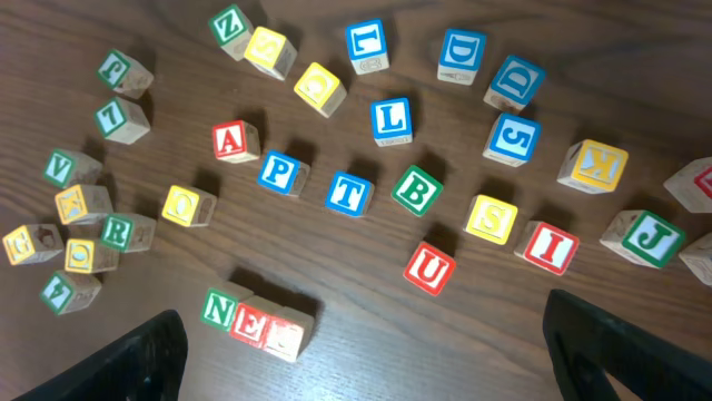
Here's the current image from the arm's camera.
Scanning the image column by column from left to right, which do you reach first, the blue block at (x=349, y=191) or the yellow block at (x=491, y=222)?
The blue block.
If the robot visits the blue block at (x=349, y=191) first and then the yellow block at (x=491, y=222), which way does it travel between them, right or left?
Right.
